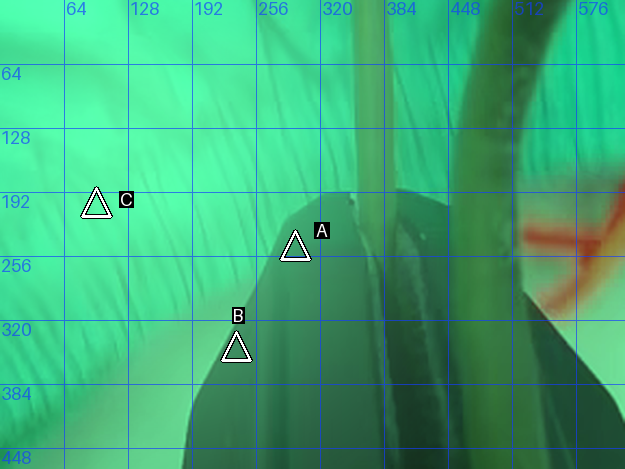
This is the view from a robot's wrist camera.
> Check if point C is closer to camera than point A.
no
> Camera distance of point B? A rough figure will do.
It's 0.07 m away.
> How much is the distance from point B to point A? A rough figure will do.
It's about 0.01 m.
